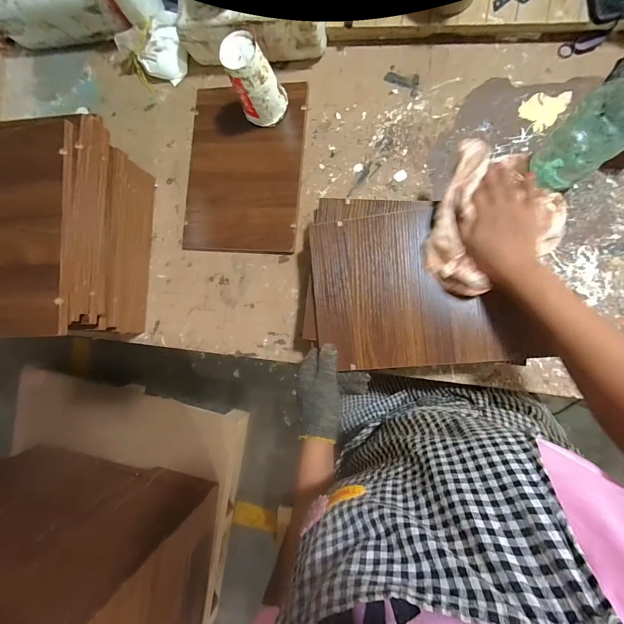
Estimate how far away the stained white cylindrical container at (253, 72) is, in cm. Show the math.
Endpoints: (229, 33), (275, 125)
Actual size ≈ 17.4 cm
Size in the image = √((275 − 229)² + (125 − 33)²) = 103 px
Focal length ≈ 310 px
Distance from the camera = focal length × actual size / size in the image = 310 × 17.4 / 103 = 52.4 cm
